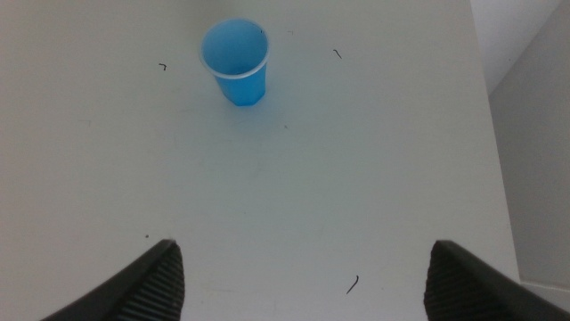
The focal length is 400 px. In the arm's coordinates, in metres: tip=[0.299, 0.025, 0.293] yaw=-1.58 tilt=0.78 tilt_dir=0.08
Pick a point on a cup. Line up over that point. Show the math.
Cup: at (234, 52)
Going straight down, the gripper lands at: (317, 319)
Error right in the image ≈ -0.087 m
Error up in the image ≈ 0.274 m
Image right, in the arm's axes = (cos(yaw), sin(yaw)) = (cos(-1.58), sin(-1.58)) = (-0.009, -1.000)
Image up, in the arm's axes = (-sin(yaw), cos(yaw)) = (1.000, -0.009)
Move = error right × image right + error up × image up = -0.087 × (-0.009, -1.000) + 0.274 × (1.000, -0.009) = (0.275, 0.085) m
Goal = tip + move = (0.299, 0.025) + (0.275, 0.085) = (0.574, 0.110) m
Distance to move = √(0.275² + 0.085²) = 0.288 m
Lined up to begin with (within 0.02 m)? 0.288 ≥ 0.02, so no
